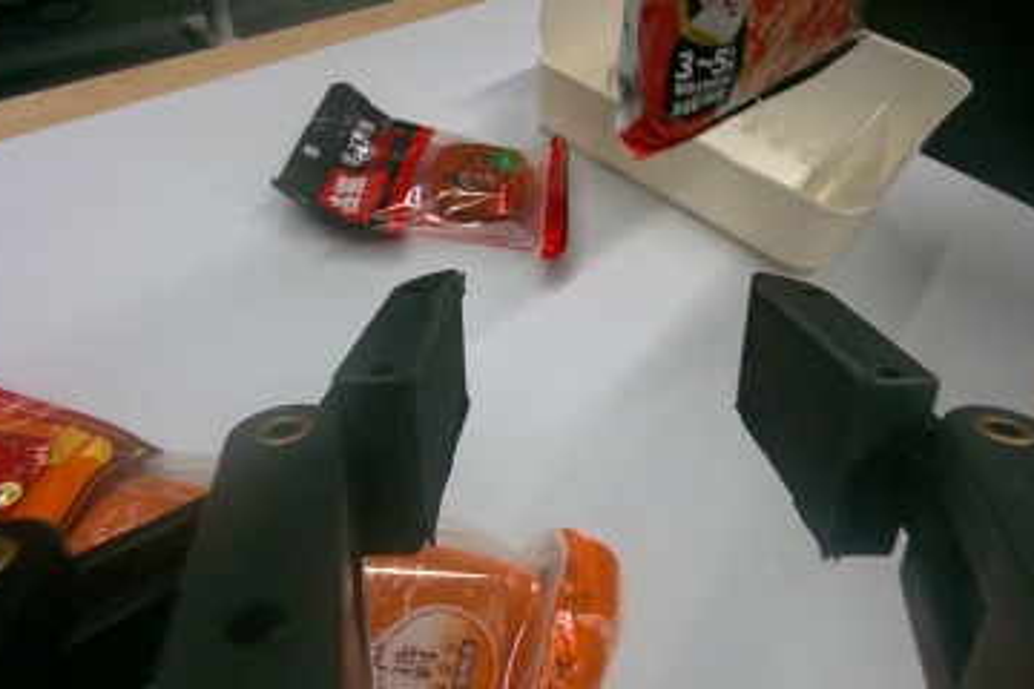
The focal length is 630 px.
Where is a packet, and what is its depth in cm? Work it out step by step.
Position in the image: (389, 176)
Opposite edges: (301, 143), (568, 212)
Size in pixels = √((568 − 301)² + (212 − 143)²) = 276 px
Physical size ≈ 15.1 cm
Distance = focal length × physical size ÷ size in pixels = 630 × 15.1 ÷ 276 = 34.5 cm
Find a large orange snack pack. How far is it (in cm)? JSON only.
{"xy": [492, 618], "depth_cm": 19.2}
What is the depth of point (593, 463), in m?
0.261
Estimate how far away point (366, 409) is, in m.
0.078
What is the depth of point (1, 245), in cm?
28.3
